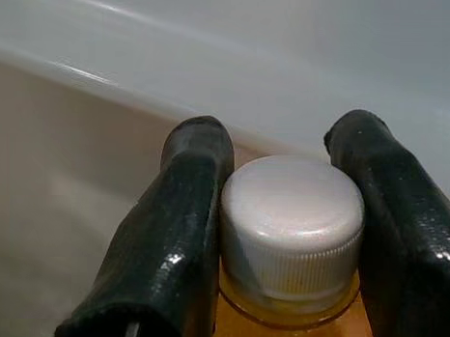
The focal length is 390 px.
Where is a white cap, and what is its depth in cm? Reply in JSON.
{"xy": [292, 211], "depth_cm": 6.9}
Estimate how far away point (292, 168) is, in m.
0.080
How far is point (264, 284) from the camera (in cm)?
6.7
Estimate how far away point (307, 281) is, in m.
0.066
